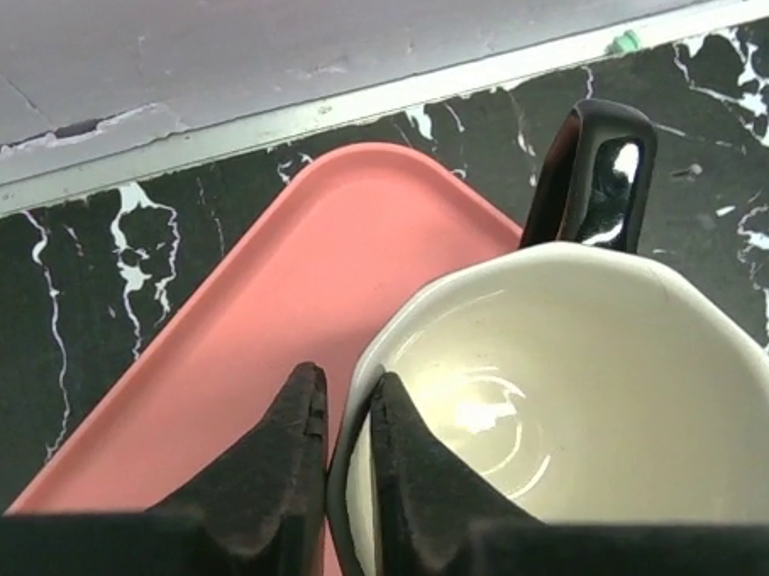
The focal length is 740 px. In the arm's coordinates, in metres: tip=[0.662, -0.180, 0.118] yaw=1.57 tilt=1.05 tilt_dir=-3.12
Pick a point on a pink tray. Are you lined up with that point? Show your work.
Pink tray: pixel (376, 222)
Spot straight below the gripper: (366, 400)
Offset right in the picture ≈ 0.004 m
Offset up in the picture ≈ 0.059 m
Picture right, in the arm's axes = (cos(yaw), sin(yaw)) = (cos(1.57), sin(1.57)) = (0.001, 1.000)
Picture up, in the arm's axes = (-sin(yaw), cos(yaw)) = (-1.000, 0.001)
Move = offset right · picture right + offset up · picture up = 0.004 · (0.001, 1.000) + 0.059 · (-1.000, 0.001) = (-0.059, 0.004) m
Goal = tip + move = (0.662, -0.180) + (-0.059, 0.004) = (0.603, -0.176) m
Length of the move = √((-0.059)² + 0.004²) = 0.059 m
Lined up (within 0.02 m)? 0.059 ≥ 0.02, so no
